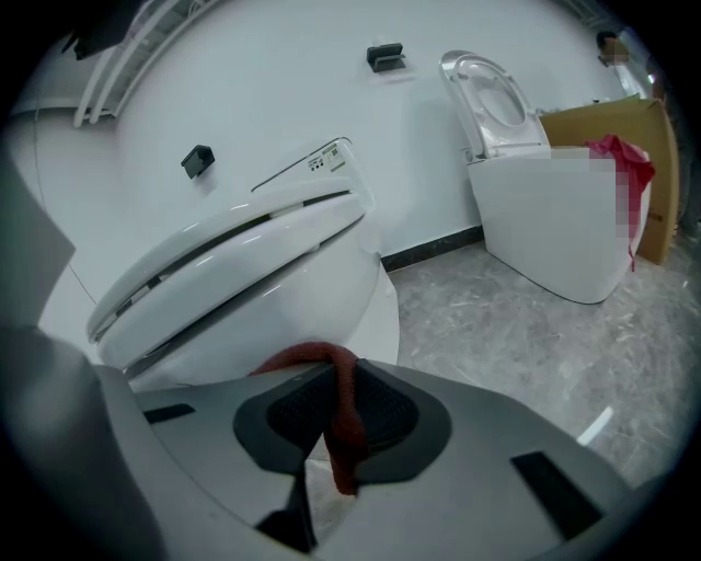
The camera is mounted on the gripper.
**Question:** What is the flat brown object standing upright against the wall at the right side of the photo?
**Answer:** It appears to be a large piece of cardboard or a cardboard box.

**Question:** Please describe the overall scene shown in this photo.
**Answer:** The photo is a wide-angle view of a room with white walls and a grey, marble-patterned floor, in which two white toilets stand along the wall. One toilet has its lid closed and the other has its lid raised, with a bright reddish-pink cloth draped over it. In the foreground, a grey and black gripper holds a dark reddish-brown cloth.

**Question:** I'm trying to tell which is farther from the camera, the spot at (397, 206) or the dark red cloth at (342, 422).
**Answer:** The spot at (397, 206), I'd say.

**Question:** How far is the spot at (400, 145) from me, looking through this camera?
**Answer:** Depth: 64.6 centimetres.

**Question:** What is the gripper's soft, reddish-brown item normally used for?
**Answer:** A cloth of this kind is normally used for wiping and cleaning surfaces.

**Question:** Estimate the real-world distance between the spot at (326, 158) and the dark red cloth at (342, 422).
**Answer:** About 56.0 centimetres apart.

